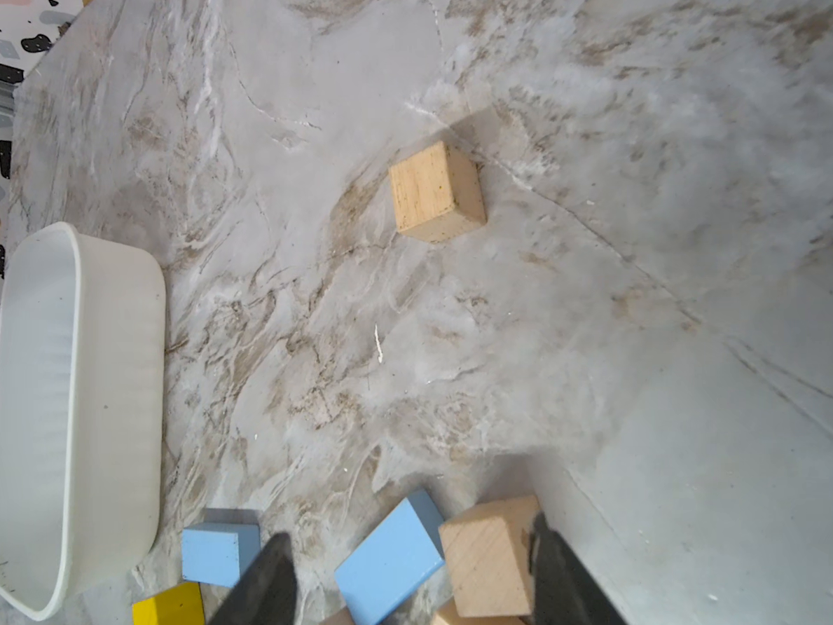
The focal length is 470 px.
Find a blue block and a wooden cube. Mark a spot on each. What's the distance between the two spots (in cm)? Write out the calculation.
Blue block: pixel (385, 569), depth ~ 21.1 cm
Wooden cube: pixel (436, 188), depth ~ 19.5 cm
Difference in the image plane ~ 15.7 cm
Depth difference = 21.1 - 19.5 = 1.6 cm
Total distance = sqrt(difference in the image plane**2 + depth difference**2) = sqrt(15.7**2 + 1.6**2) = 15.8 cm
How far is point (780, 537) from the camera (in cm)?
14.5
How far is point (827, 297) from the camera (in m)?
0.14
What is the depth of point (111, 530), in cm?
30.8
